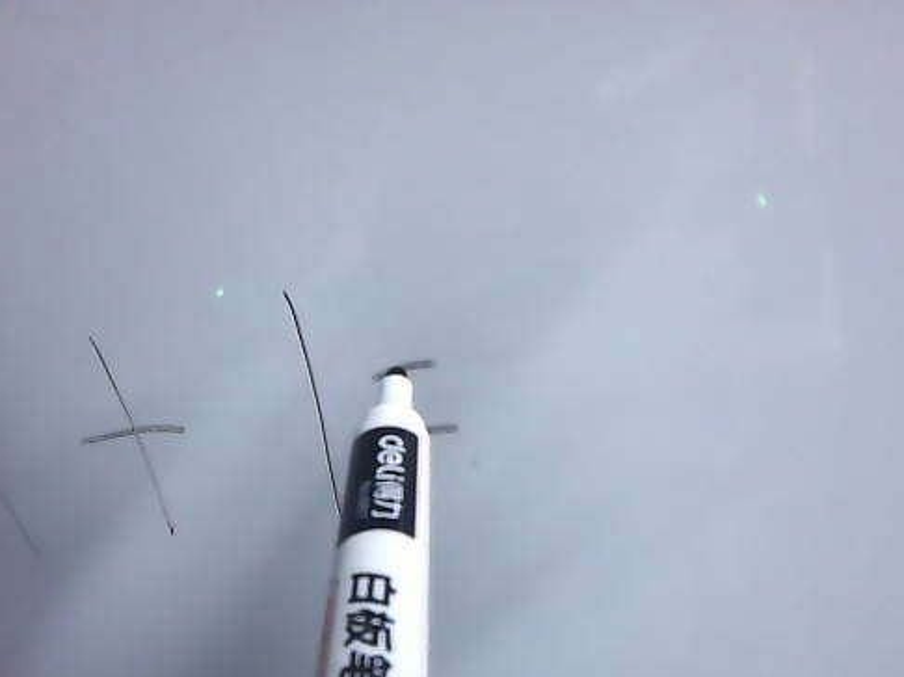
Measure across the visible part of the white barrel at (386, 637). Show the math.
True size ~ 1.4 cm
Edge pixels: (325, 627), (426, 644)
Size in the image = sqrt((426 - 325)**2 + (644 - 627)**2) = 102 px
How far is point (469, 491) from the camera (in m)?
0.344
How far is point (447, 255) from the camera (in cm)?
28.8
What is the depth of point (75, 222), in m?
0.327
